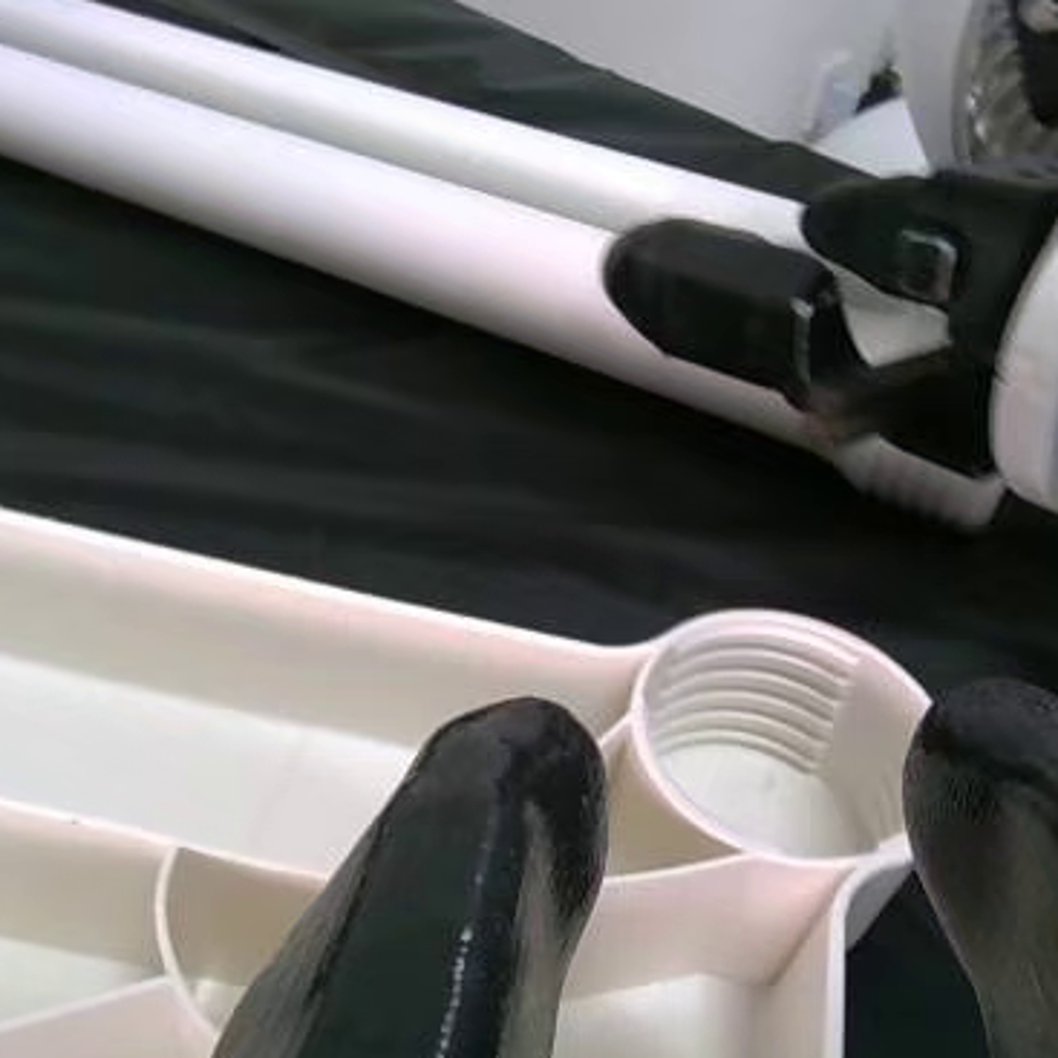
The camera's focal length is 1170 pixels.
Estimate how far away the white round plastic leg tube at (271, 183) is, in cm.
30.0
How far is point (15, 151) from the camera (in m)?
0.303
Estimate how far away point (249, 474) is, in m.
0.263
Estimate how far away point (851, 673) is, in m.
0.213
